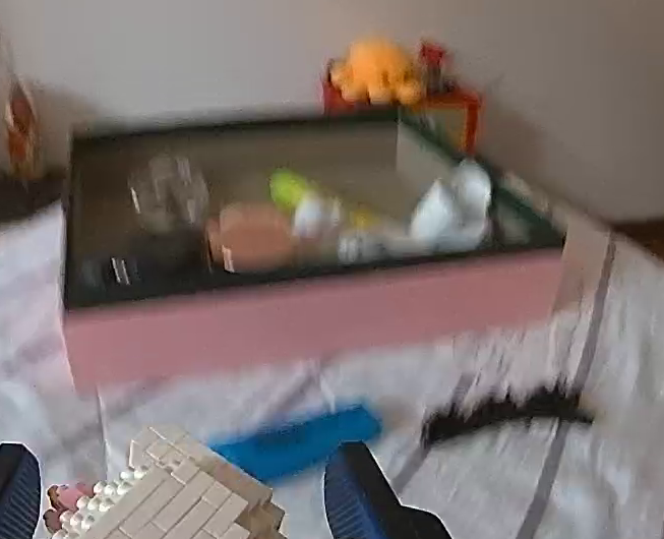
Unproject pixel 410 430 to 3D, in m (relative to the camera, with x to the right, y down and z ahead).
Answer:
(0.038, 0.073, 0.282)

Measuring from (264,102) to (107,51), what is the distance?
1.243ft

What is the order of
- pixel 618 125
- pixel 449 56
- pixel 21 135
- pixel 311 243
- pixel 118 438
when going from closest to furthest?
pixel 118 438 → pixel 311 243 → pixel 21 135 → pixel 449 56 → pixel 618 125

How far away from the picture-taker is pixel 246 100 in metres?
1.394

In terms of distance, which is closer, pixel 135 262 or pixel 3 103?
pixel 135 262

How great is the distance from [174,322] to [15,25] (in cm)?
115.0

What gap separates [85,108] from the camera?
1263mm

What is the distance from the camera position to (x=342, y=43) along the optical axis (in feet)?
4.624

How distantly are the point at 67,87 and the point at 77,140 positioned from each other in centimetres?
92.3

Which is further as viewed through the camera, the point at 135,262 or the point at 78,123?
the point at 78,123

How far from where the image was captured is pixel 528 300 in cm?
35.3

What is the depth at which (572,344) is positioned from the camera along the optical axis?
34.6 centimetres

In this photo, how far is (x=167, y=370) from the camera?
29.3cm

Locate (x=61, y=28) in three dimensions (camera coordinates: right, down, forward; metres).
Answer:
(-0.543, -0.517, 1.161)

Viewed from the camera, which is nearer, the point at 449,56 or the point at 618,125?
the point at 449,56

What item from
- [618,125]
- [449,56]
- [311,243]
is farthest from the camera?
[618,125]

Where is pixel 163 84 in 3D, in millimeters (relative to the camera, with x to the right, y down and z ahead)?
(-358, -411, 1305)

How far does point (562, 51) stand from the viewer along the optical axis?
64.65 inches

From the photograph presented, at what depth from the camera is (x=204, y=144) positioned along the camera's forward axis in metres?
0.478

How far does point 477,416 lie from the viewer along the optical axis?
284 millimetres

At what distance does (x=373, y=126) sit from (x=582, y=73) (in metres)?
1.454

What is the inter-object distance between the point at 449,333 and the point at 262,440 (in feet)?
0.449

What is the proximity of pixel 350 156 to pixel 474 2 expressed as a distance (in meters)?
1.172
